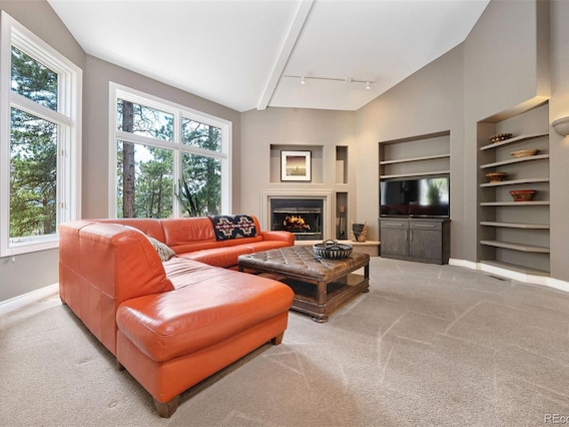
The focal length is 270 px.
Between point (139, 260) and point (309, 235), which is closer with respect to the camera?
point (139, 260)

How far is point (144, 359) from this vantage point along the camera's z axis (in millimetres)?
1222

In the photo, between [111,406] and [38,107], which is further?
[38,107]

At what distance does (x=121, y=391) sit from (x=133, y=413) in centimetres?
20

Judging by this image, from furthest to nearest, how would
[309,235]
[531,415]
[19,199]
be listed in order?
[309,235] → [19,199] → [531,415]

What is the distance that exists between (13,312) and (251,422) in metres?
2.53

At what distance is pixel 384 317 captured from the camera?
2223mm

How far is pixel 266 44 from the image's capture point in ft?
12.0

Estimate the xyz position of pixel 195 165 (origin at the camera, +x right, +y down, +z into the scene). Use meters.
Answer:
(-1.70, -0.92, 5.14)

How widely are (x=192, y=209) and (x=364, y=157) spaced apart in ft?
11.8

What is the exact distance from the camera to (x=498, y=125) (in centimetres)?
398

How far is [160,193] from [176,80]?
1888 millimetres

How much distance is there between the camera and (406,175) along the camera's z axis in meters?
5.11

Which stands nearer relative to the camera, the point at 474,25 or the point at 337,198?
the point at 474,25

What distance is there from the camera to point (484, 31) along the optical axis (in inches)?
147

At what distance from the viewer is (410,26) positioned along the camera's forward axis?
3.59 m

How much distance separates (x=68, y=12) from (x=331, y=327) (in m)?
4.12

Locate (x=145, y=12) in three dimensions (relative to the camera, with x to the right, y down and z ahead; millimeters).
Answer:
(-1522, -2206, 2943)

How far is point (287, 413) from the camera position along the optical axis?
118 cm

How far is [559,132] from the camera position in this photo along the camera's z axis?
2.95m

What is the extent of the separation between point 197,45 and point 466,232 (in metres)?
4.78

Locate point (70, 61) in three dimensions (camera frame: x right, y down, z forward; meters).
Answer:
(-2.49, -1.77, 3.14)

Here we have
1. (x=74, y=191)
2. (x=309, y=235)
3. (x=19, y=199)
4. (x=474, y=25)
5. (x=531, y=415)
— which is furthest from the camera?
(x=309, y=235)
